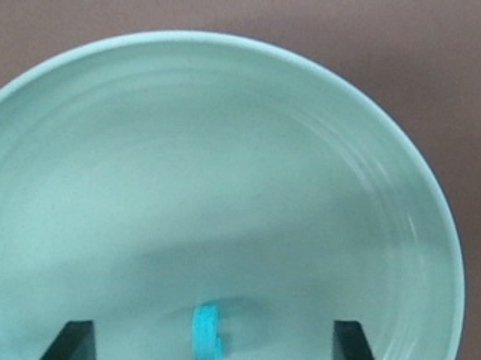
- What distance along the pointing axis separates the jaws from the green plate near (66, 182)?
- 5.4 cm
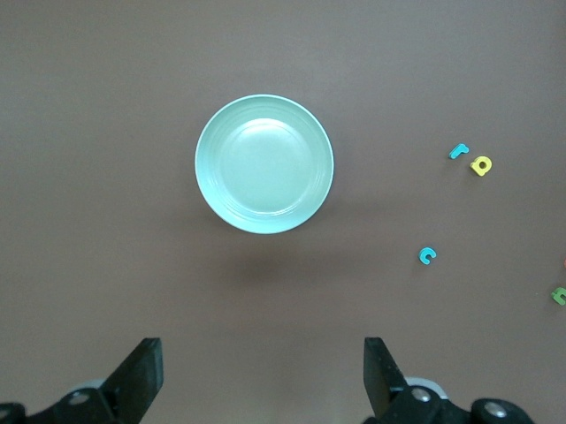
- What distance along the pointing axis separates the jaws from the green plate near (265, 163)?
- 35.3 cm
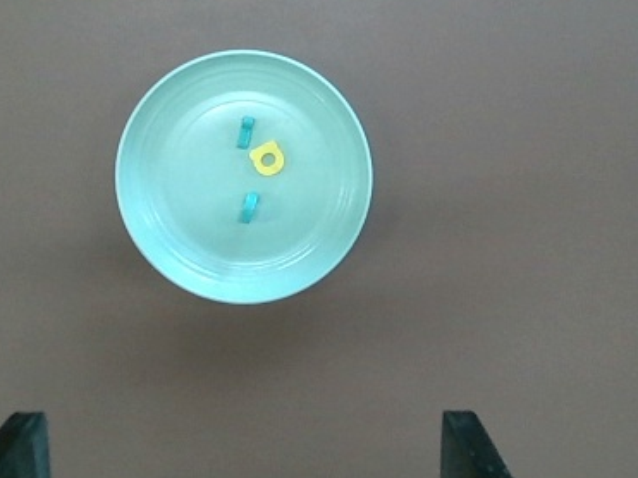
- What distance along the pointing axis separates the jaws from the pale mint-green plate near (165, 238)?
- 36.6 cm
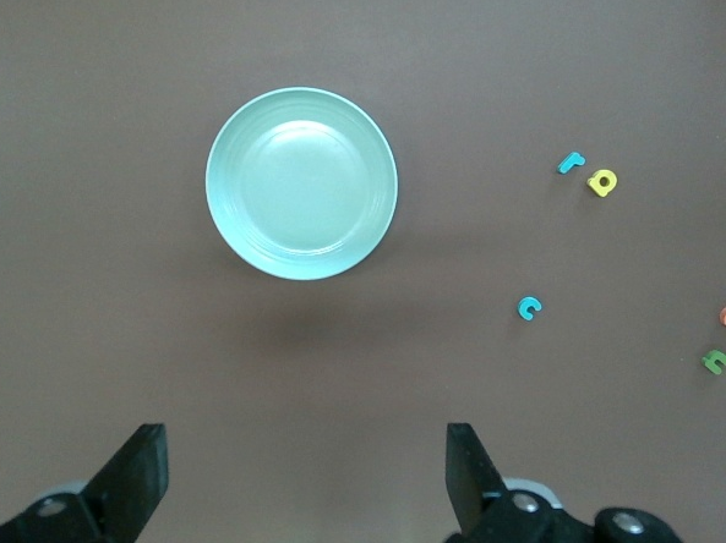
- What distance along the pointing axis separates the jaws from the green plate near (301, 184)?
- 35.4 cm
